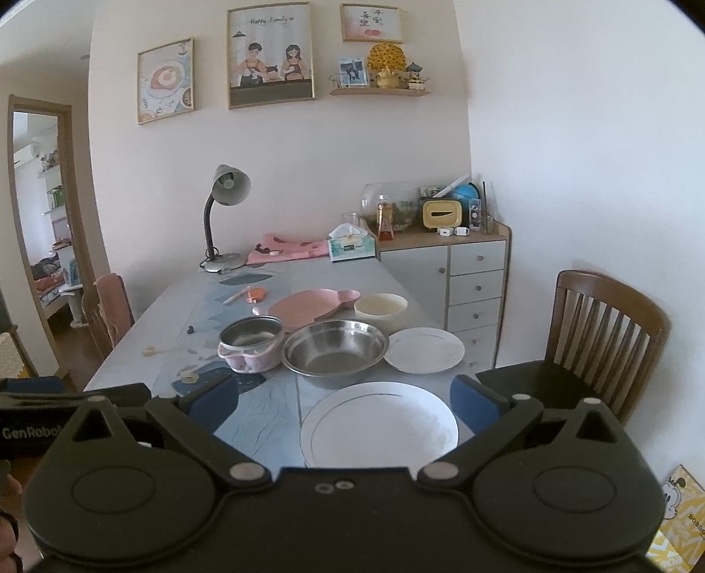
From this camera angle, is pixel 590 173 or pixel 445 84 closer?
pixel 590 173

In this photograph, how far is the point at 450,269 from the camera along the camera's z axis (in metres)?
1.30

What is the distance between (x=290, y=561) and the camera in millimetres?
35

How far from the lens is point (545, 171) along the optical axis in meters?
0.98

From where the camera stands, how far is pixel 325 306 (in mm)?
835

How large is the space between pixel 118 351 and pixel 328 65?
1.39 m

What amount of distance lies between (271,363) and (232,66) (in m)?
1.32

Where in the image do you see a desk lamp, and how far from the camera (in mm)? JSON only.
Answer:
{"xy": [232, 187], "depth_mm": 1087}

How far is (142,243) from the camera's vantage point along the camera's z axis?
4.470 feet

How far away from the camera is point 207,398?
0.328 ft

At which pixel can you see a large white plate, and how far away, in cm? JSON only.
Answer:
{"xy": [378, 425], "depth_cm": 45.5}

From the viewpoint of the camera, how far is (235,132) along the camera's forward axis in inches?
49.65

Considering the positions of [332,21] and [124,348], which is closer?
[124,348]

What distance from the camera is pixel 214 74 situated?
112.4cm

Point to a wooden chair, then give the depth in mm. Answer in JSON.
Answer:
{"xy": [604, 334], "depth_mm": 811}

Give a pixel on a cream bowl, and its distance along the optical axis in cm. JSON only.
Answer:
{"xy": [380, 306], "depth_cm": 73.7}

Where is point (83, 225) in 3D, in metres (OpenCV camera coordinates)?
(-2.421, -0.689, 2.248)

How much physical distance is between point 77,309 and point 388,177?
3341mm

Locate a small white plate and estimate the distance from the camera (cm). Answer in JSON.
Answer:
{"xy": [425, 350], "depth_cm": 62.5}

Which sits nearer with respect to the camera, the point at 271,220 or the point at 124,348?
the point at 124,348

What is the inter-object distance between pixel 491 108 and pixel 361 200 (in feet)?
2.50

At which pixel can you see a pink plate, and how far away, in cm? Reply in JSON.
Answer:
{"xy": [308, 306], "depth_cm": 84.1}

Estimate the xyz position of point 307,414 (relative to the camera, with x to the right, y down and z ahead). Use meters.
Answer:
(-0.060, 0.176, 0.483)
